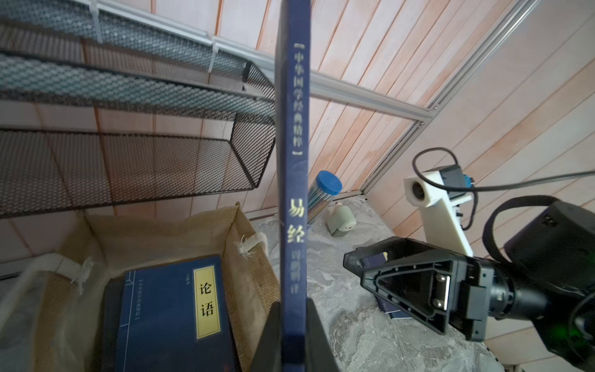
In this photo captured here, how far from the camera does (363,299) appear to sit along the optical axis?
22.32 inches

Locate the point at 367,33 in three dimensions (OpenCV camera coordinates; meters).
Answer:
(0.154, -0.299, 0.425)

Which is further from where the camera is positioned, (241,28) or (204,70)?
(241,28)

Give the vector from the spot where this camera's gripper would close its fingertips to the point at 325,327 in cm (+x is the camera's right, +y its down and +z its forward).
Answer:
(7.7, 24.3, 38.2)

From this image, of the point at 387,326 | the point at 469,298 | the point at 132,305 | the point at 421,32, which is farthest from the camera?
the point at 387,326

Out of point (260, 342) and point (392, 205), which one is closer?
point (260, 342)

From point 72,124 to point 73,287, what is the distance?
0.197m

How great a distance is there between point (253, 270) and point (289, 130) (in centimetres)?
24.5

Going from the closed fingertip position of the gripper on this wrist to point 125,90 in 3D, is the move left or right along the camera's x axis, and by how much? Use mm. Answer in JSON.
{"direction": "left", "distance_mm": 131}

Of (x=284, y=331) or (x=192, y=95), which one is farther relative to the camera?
(x=192, y=95)

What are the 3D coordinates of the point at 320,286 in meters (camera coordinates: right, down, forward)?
(0.073, 0.233, 0.538)

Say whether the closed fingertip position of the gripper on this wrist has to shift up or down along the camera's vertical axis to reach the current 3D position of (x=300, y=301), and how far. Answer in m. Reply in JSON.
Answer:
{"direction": "up", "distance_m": 0.017}

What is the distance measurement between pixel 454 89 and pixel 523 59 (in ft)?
0.508

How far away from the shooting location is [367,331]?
511 millimetres

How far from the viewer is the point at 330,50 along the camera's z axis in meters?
0.404

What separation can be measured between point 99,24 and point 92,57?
0.037 metres

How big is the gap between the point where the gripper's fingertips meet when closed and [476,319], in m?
0.173

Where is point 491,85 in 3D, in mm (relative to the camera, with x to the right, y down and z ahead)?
(610, -299, 635)

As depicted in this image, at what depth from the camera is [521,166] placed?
612 mm

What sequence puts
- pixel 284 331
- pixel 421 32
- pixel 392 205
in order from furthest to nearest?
1. pixel 392 205
2. pixel 421 32
3. pixel 284 331

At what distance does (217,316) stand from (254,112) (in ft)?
0.898

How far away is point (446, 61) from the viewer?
0.617 metres

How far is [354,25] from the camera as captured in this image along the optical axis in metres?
0.396

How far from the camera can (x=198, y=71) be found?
0.898ft

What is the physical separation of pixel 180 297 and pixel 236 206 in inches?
6.03

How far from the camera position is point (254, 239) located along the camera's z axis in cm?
27.7

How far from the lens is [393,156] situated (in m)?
0.851
